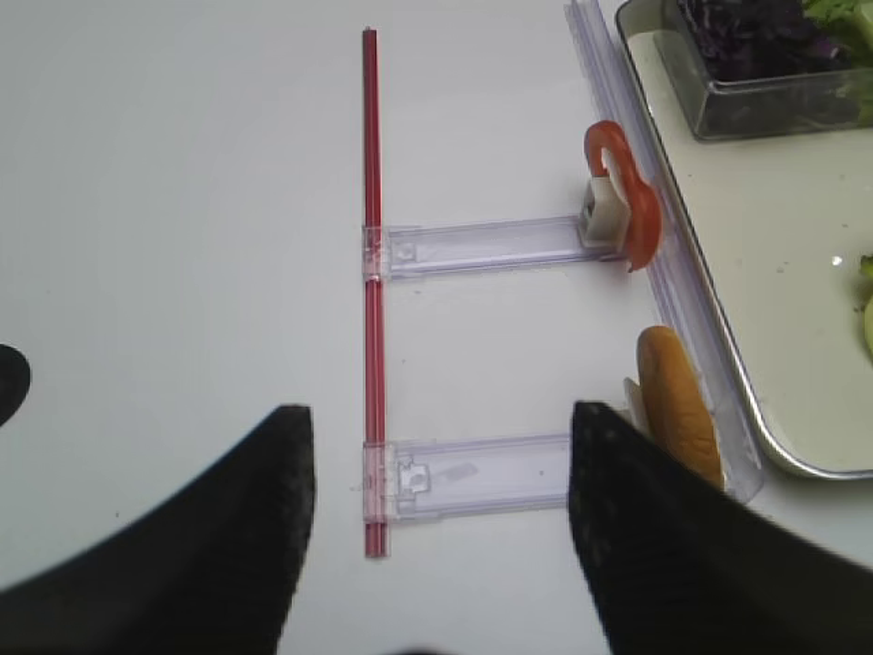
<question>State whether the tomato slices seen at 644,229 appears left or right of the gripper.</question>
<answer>right</answer>
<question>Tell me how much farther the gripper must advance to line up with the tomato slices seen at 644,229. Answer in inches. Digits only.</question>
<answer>9.2</answer>
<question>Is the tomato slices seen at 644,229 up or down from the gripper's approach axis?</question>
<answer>down</answer>
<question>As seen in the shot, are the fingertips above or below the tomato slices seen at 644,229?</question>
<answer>below</answer>
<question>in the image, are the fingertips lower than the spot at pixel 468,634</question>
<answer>no</answer>
